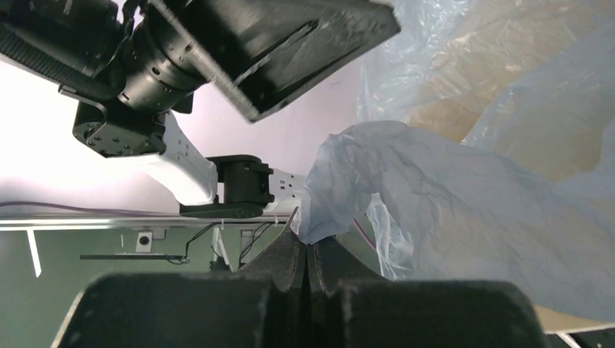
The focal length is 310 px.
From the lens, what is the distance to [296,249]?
8.9 centimetres

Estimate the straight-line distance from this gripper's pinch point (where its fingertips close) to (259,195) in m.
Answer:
0.344

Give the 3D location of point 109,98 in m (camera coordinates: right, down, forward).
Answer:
(-0.151, -0.057, 0.232)

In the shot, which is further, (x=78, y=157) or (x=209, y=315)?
(x=78, y=157)

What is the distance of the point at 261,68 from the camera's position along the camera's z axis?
15.7 cm

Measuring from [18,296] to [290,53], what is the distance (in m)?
0.916

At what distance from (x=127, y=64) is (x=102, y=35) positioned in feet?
0.073

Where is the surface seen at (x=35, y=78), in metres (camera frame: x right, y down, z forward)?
(-0.559, -0.194, 0.628)

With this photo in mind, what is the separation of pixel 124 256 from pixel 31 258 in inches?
7.44

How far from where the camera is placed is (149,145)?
0.945 feet

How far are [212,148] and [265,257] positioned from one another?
0.760m

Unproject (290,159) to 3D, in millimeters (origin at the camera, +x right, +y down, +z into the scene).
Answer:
(-56, -41, 888)

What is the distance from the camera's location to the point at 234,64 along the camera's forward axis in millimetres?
157

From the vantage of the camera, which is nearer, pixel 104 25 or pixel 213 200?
pixel 104 25

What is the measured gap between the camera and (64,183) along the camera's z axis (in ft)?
2.406

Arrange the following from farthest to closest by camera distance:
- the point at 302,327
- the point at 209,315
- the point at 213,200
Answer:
the point at 213,200 → the point at 302,327 → the point at 209,315

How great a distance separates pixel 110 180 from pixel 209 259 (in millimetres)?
331

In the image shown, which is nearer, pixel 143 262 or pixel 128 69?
pixel 128 69

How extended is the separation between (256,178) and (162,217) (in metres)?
0.467

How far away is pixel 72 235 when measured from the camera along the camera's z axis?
0.760 metres

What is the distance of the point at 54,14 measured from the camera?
0.583 feet

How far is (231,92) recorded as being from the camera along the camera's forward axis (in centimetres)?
15.6

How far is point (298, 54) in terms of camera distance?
14.9cm

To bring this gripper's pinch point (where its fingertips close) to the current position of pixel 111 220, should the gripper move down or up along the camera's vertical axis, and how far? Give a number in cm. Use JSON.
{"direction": "down", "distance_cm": 10.1}

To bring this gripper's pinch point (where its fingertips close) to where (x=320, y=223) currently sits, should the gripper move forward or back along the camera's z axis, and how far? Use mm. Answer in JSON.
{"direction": "back", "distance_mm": 40}

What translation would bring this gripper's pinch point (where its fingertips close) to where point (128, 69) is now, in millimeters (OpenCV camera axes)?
(-126, -91, 69)

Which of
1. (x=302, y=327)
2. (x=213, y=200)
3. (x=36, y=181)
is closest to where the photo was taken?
(x=302, y=327)
